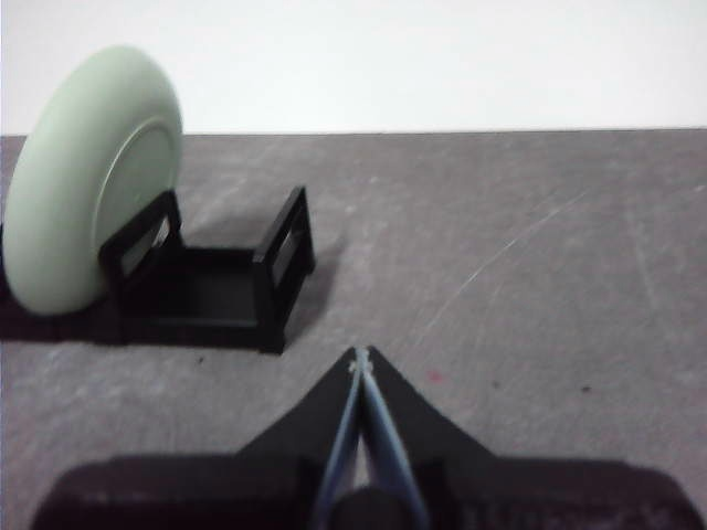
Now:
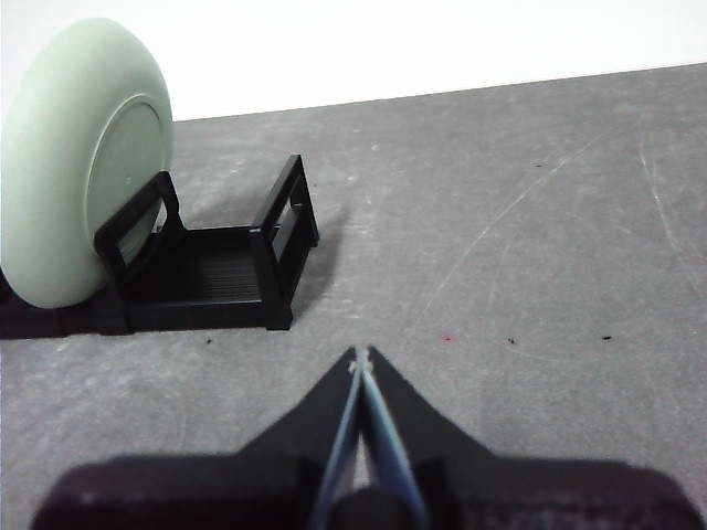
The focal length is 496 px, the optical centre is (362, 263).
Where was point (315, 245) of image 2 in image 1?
[311, 272]
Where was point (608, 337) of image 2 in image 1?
[587, 388]
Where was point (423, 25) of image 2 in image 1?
[429, 68]
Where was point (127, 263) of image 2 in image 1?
[126, 275]
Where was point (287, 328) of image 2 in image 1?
[279, 353]
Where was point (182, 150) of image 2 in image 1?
[184, 165]
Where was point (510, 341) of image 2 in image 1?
[495, 385]
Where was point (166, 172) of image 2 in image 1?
[172, 191]
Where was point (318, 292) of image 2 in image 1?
[311, 319]
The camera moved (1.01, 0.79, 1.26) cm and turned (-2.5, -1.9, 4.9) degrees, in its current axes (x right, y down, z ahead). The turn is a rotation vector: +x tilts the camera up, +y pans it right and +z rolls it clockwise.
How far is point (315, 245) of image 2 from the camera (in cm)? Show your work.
Match in image 1: (311, 272)
Lens distortion: small
Corrected for the turn = (311, 272) rotated by (2.5, 1.9, -4.9) degrees = (328, 254)
Disparity in x = 328 − 315 = 13 px
Pixels from centre = 328 − 362 = -34 px
Depth = (focal length × move right − pixels from centre × move ahead) / disparity = (496 × 1.01 − (-34) × 1.26) / 13 = (500.96 − (-42.84)) / 13 = 543.8 / 13 = 41.8 cm
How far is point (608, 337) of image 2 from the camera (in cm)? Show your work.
Match in image 1: (587, 388)
Lens distortion: small
Corrected for the turn = (587, 388) rotated by (2.5, 1.9, -4.9) degrees = (614, 347)
Disparity in y = 347 − 337 = 10 px
Pixels from centre = 347 − 263 = 84 px
Depth = (focal length × move down − pixels from centre × move ahead) / disparity = (496 × 0.79 − 84 × 1.26) / 10 = (391.84 − 105.84) / 10 = 286 / 10 = 28.6 cm
